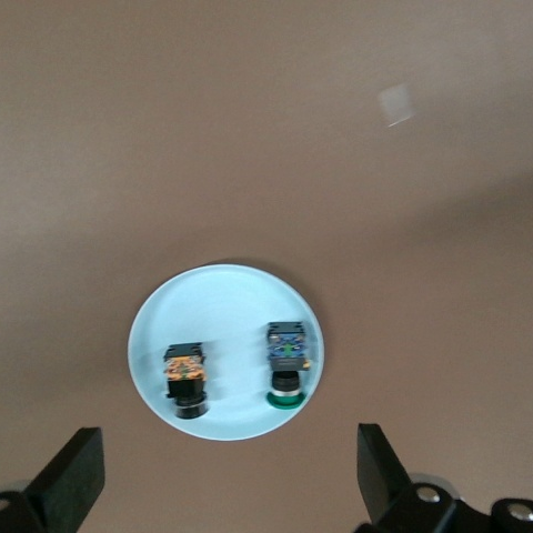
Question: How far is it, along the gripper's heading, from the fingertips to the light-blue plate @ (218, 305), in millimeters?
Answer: 252 mm

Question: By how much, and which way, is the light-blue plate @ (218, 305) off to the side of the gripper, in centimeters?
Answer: left: 3.0 cm

